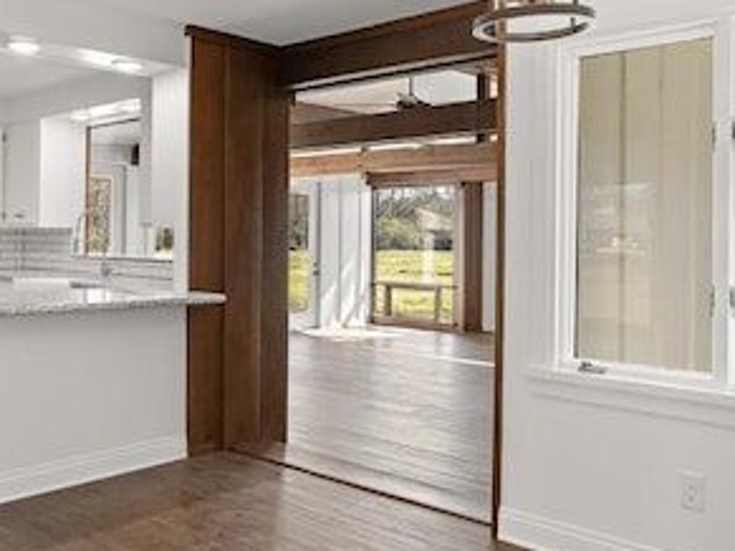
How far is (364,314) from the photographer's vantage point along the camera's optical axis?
507 inches

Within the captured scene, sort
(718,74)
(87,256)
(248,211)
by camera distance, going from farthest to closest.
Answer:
(87,256)
(248,211)
(718,74)

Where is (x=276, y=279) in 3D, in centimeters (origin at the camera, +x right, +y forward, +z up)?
(-59, 527, -2)

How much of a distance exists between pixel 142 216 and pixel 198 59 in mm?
1028

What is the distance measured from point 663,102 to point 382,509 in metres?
2.19

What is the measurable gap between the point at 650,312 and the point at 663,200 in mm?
434

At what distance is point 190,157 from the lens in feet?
15.5

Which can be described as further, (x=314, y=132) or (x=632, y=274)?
(x=314, y=132)

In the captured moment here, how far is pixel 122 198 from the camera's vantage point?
988 cm

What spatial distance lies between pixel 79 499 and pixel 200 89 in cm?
237

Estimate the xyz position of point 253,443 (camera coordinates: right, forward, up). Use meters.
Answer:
(-0.72, 5.13, -1.04)

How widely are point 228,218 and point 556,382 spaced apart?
2331mm

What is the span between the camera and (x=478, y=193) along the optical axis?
40.7 ft

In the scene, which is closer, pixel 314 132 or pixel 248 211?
pixel 248 211

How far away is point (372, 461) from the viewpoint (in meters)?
4.85

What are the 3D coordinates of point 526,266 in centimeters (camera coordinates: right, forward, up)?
(65, 353, 4)

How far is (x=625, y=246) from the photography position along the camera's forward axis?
11.2 feet

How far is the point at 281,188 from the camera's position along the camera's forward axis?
17.1ft

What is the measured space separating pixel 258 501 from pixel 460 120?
15.2 feet

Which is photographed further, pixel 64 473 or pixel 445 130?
pixel 445 130

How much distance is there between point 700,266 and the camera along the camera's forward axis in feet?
10.6

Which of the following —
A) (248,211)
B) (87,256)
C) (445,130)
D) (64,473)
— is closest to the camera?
(64,473)

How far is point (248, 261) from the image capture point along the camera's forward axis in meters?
5.09
